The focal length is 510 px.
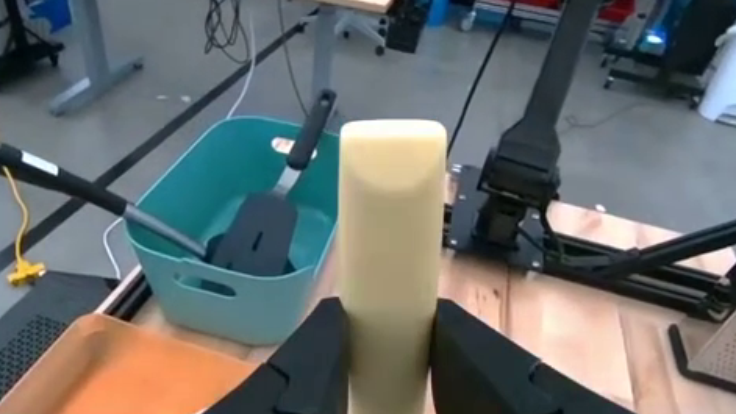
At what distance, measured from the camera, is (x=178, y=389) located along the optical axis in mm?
451

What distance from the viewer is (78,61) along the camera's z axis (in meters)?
2.861

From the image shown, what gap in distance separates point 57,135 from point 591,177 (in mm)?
2600

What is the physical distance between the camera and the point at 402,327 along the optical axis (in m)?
0.096

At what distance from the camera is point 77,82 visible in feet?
8.809

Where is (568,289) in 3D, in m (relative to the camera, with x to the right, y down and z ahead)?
(0.253, 0.106, 0.647)

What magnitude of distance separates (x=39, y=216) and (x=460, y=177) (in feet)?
5.636

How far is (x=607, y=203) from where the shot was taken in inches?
96.91

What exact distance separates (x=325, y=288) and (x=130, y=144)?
6.730 ft

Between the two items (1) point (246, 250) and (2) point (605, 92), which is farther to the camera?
(2) point (605, 92)

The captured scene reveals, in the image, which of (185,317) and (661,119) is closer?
(185,317)

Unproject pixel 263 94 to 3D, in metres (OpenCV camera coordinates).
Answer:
(-0.590, -0.626, 2.850)

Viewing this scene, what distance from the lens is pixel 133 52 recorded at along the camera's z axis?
3.057 metres

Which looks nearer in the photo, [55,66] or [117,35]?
[55,66]

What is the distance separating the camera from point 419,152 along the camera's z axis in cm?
8.5

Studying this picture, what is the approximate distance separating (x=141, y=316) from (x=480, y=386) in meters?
0.521

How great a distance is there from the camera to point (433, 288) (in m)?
0.095

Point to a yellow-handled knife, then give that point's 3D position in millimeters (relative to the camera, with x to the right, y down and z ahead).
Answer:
[389, 267], at (4, 11, 92)
